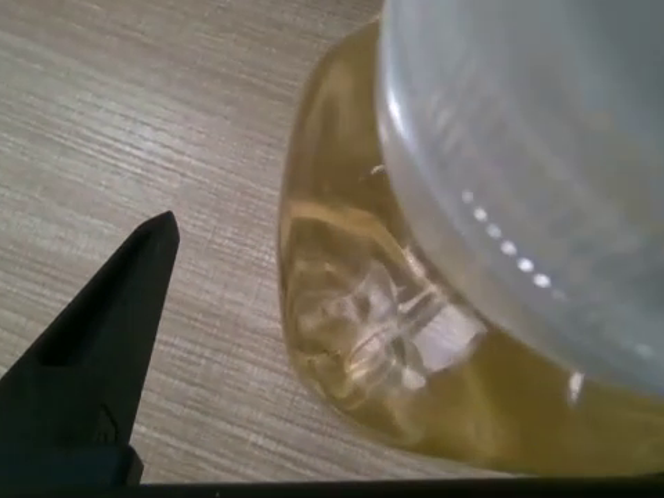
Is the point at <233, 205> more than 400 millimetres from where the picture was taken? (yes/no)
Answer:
no
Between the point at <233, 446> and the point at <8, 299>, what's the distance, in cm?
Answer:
Best guess: 11.4 centimetres.
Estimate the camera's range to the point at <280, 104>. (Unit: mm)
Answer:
Depth: 205 millimetres.
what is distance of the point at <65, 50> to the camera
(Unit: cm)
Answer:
Maybe 20.8 centimetres.
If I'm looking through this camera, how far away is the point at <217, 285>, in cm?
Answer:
Looks like 19.3 centimetres.
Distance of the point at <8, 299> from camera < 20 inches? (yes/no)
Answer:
yes
